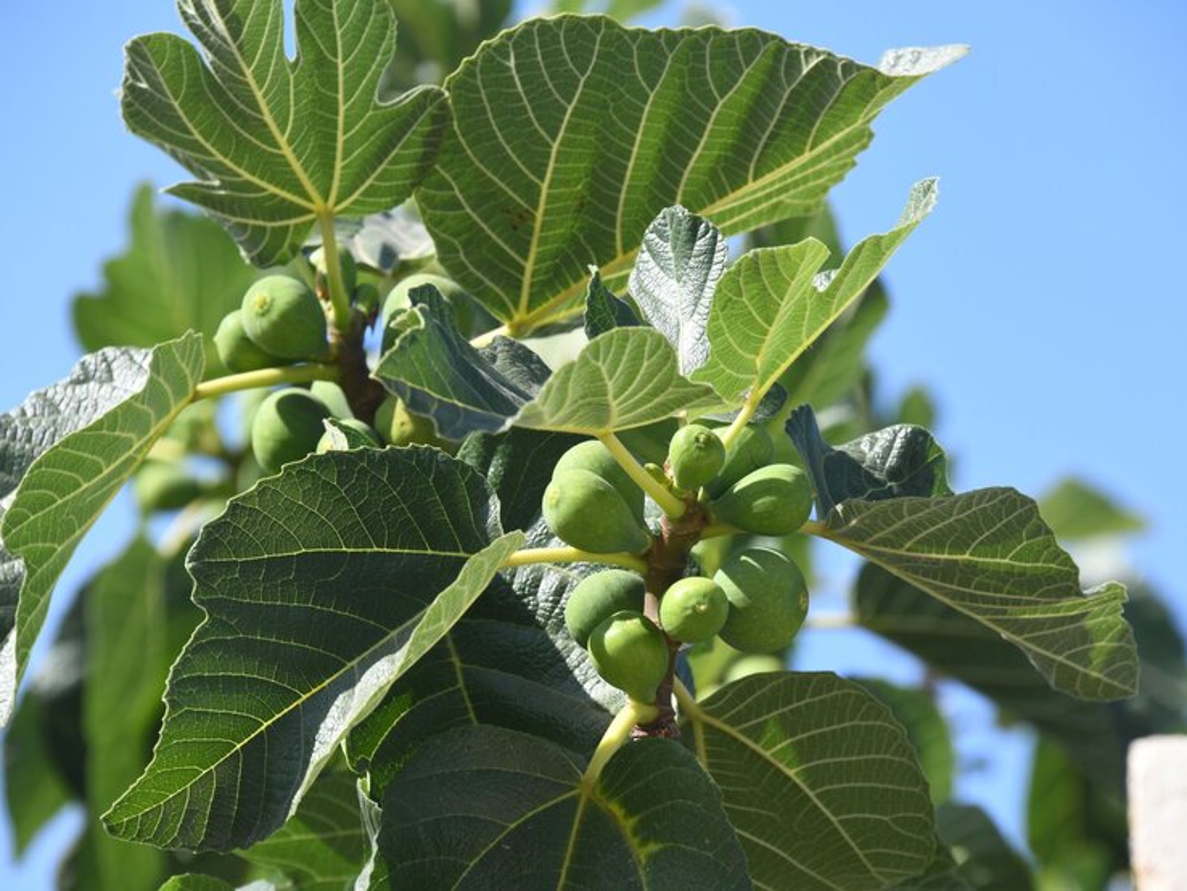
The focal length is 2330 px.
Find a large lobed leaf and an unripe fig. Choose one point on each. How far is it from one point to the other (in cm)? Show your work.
Large lobed leaf: pixel (634, 147), depth: about 74.3 cm
Unripe fig: pixel (761, 600), depth: about 59.7 cm
Difference in the image plane: about 13.8 cm
Depth difference = 74.3 - 59.7 = 14.6 cm
Distance = sqrt(difference in the image plane^2 + depth difference^2) = sqrt(13.8^2 + 14.6^2) = 20.1 cm
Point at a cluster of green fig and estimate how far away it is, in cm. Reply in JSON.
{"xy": [697, 600], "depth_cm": 58.3}
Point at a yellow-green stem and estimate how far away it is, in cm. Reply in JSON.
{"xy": [264, 380], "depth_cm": 70.5}
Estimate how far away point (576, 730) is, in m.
0.647
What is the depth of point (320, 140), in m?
0.727
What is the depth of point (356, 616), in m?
0.612
